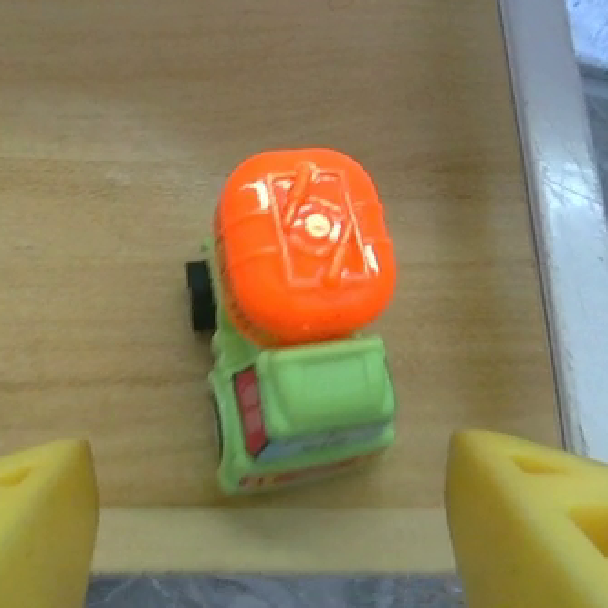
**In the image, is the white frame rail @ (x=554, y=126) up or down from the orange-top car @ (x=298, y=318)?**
up

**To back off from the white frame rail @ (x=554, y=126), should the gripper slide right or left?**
left

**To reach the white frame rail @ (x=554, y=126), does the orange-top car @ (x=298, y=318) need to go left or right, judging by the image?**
right

